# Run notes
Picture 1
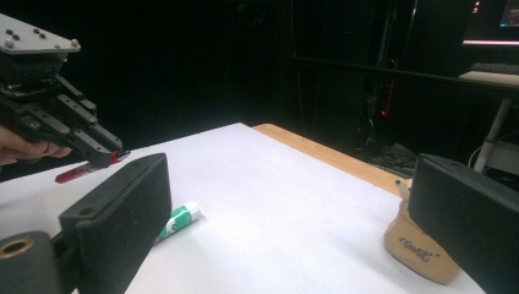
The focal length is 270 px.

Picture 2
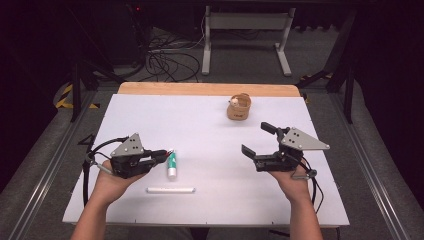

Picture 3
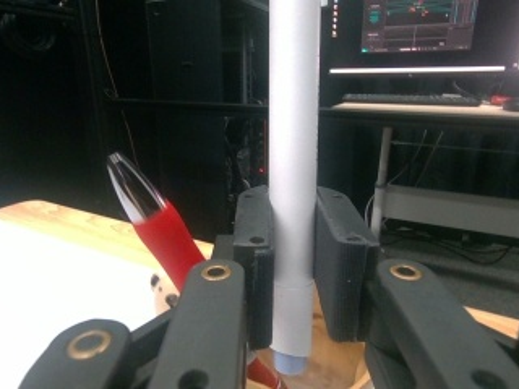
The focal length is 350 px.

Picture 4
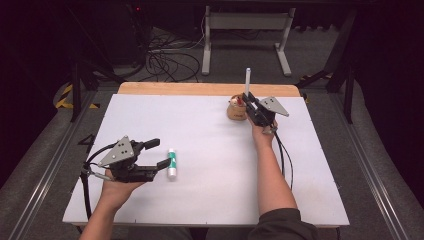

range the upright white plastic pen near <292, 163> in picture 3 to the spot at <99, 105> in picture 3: 130.1cm.
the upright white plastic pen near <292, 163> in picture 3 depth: 7.9cm.
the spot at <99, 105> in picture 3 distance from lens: 121.3cm.
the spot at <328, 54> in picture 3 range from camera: 136.7cm.
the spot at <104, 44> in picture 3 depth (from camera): 120.0cm.
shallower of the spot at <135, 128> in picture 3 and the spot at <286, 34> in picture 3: The spot at <286, 34> in picture 3.
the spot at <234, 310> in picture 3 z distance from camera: 5.7cm.
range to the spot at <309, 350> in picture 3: 8.6cm.
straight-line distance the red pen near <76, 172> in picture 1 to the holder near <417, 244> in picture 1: 37.9cm.
